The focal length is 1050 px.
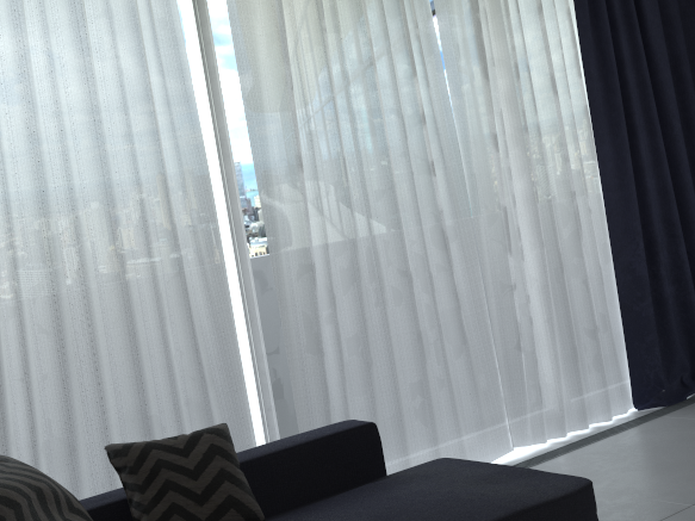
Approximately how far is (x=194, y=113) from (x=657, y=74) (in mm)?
2813

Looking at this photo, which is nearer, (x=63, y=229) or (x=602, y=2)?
(x=63, y=229)

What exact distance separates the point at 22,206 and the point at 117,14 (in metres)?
0.86

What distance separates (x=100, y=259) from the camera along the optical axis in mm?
4123

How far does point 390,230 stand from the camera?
4.76 m

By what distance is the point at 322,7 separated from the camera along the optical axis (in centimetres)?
460

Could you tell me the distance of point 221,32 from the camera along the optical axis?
4618mm

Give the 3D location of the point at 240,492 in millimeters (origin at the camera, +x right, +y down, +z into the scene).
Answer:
(-336, 732, 3434)

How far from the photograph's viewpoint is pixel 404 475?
381cm

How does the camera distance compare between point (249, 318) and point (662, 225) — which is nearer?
point (249, 318)

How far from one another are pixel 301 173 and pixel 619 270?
78.8 inches

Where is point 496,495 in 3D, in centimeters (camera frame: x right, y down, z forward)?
(47, 74, 335)

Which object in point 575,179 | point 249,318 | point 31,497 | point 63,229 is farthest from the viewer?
point 575,179

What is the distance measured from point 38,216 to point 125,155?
1.40ft

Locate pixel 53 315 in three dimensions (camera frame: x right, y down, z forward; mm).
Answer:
(-1073, 195, 3957)

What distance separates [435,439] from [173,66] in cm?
200

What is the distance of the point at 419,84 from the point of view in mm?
4858

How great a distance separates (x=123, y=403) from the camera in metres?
4.14

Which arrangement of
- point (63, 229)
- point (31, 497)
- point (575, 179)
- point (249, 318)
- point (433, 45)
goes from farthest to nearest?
point (575, 179) > point (433, 45) > point (249, 318) > point (63, 229) > point (31, 497)

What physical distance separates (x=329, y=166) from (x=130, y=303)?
1.08m

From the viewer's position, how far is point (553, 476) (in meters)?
3.52

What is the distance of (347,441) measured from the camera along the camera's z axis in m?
3.87

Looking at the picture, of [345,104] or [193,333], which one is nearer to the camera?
[193,333]
